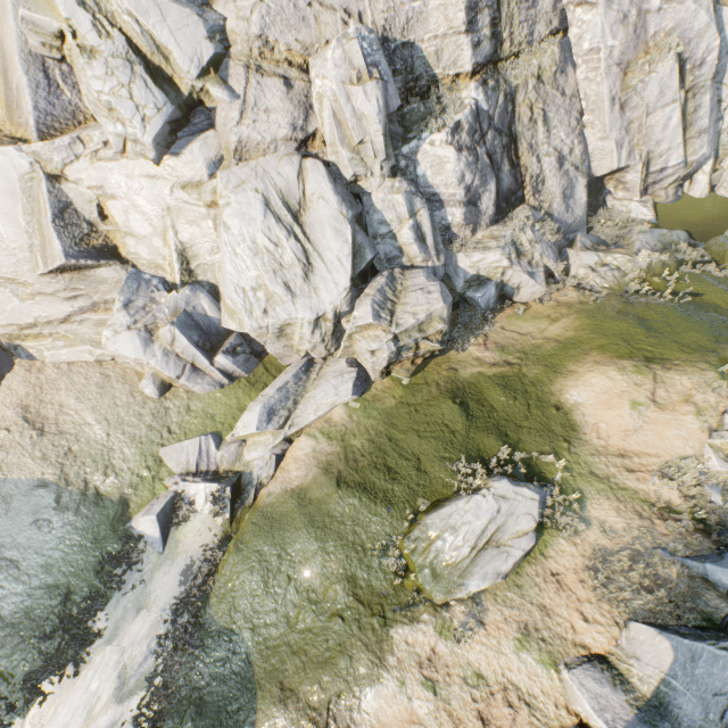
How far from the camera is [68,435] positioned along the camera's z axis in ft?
41.4

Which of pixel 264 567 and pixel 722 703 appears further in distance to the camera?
pixel 264 567

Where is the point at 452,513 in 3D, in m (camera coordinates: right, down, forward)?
(2.26, 3.83, 9.31)

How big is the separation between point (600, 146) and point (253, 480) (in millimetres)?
17870

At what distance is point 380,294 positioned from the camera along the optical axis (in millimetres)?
11727

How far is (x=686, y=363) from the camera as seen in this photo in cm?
1031

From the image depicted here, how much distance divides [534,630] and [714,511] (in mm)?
5147

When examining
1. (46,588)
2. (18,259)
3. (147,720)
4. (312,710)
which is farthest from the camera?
(18,259)

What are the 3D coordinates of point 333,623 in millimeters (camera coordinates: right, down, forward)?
(-746, 6432, 9008)

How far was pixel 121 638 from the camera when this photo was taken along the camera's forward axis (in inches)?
397

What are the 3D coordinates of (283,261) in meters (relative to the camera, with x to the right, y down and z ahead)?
(-2.64, -3.39, 11.98)

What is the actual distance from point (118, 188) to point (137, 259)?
7.78ft

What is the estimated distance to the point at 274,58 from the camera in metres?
11.8

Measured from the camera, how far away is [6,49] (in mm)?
11617

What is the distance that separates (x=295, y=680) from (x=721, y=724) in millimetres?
8088

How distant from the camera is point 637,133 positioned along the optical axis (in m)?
14.0

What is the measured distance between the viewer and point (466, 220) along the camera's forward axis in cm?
1334

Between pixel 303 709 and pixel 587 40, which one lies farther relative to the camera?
pixel 587 40

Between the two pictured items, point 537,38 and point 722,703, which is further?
point 537,38

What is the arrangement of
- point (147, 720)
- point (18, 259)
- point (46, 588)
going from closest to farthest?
1. point (147, 720)
2. point (46, 588)
3. point (18, 259)

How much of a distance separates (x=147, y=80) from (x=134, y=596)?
15506mm

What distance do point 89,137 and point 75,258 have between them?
158 inches

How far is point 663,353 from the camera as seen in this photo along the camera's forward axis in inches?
421
